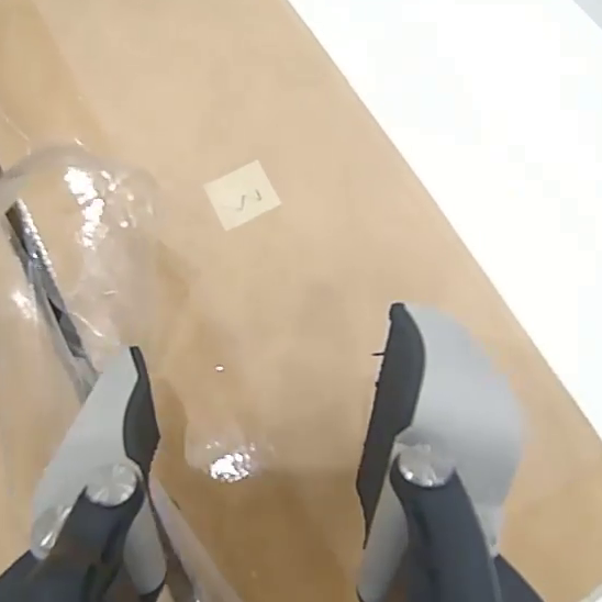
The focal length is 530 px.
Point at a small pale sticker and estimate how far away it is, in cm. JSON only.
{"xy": [245, 193], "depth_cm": 17.2}
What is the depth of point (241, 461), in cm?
15.5
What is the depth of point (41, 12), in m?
0.197
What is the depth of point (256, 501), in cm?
15.3
